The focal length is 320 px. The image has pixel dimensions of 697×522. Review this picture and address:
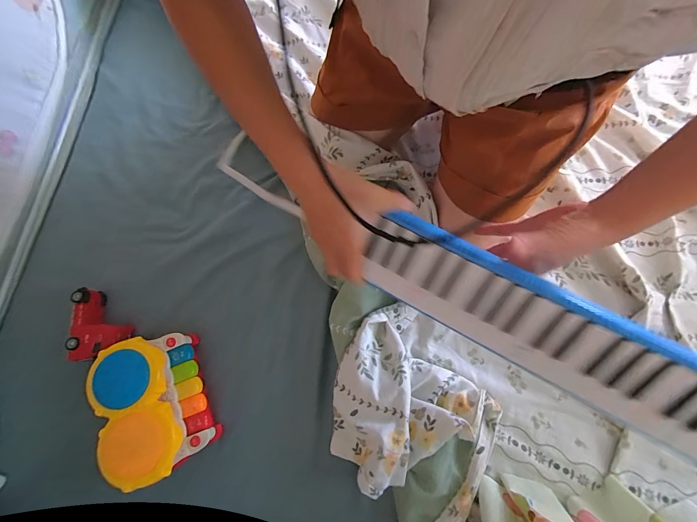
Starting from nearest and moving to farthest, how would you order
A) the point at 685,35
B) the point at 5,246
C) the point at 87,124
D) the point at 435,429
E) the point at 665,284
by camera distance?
the point at 685,35
the point at 435,429
the point at 665,284
the point at 5,246
the point at 87,124

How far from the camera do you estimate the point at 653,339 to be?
0.306 metres

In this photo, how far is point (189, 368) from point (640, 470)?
701mm

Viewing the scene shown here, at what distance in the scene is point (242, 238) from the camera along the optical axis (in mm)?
608

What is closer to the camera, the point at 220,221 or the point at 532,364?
the point at 532,364

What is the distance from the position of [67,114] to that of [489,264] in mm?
931

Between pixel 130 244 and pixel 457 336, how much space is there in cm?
61.6

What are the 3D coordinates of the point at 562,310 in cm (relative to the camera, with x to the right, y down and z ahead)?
(21.9, 5.0, 32.8)

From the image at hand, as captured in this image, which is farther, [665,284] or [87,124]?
[87,124]

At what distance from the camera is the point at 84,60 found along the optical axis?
749 mm

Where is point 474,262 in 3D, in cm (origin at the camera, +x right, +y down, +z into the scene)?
(13.6, 0.1, 34.9)

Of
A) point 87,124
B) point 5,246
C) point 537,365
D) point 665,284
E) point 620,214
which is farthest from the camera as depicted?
point 87,124

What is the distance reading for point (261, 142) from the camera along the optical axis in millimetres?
357

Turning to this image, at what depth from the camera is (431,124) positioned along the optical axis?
67.1 cm

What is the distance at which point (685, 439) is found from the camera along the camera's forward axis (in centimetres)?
31.8

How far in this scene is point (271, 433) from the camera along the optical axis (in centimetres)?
52.0

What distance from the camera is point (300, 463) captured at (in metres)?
0.501

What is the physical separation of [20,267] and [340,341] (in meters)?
0.639

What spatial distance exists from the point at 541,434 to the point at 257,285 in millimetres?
521

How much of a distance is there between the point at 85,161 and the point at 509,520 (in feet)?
3.219

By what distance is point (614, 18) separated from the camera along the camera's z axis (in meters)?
0.150

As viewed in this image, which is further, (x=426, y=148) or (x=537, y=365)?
(x=426, y=148)

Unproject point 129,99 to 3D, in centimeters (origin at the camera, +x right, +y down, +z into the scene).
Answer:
(-48.9, -36.0, 71.8)
